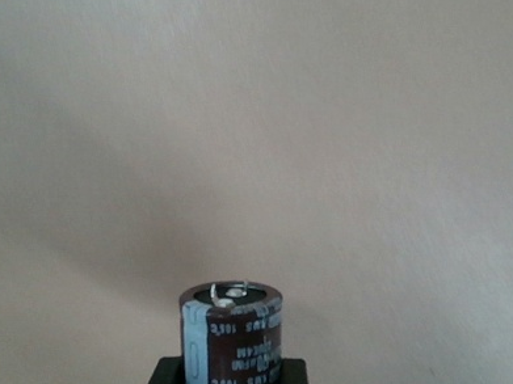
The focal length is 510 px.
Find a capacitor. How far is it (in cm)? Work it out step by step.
Pixel: (230, 319)
Edges: (185, 372), (280, 372)
Size in pixels = 280 - 185 = 95 px
True size: about 2.7 cm
Distance from the camera = focal length * true size / size in pixels = 510 * 2.7 / 95 = 14.5 cm
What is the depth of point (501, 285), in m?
0.22
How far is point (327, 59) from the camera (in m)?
0.20
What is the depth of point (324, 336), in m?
0.22
